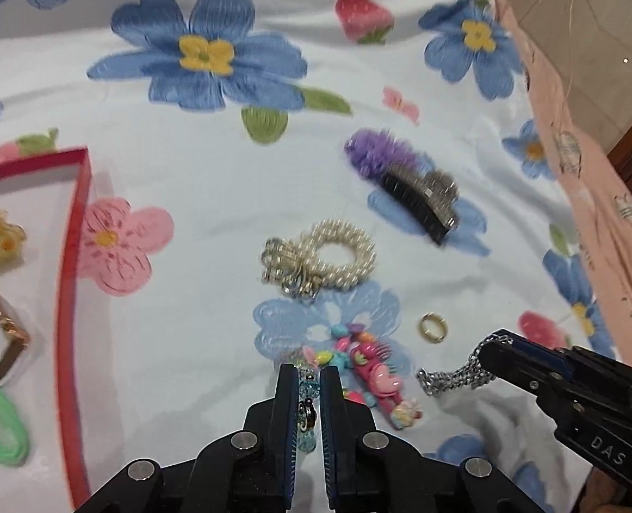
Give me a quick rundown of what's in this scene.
Small accessories are spread on a white cloth printed with flowers and strawberries, including a pearl bracelet, a gold ring, a dark hair clip and some colorful beaded pieces. A red-edged tray with more items sits at the left. Black gripper jaws reach in from the bottom, and another black gripper at the right is by a silver chain.
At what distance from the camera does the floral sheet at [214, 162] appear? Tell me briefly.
Close to 26.4cm.
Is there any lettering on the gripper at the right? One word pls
Yes
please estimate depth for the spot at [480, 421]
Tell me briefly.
Estimated at 19.2cm.
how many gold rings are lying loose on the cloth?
Just one
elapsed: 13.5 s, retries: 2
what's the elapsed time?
13.5 s
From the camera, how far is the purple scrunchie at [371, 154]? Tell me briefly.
33.4cm or so.
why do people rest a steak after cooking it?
Resting lets the juices settle so less runs out when you cut it.
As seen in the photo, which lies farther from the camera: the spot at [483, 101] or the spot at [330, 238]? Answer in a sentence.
The spot at [483, 101] is further away.
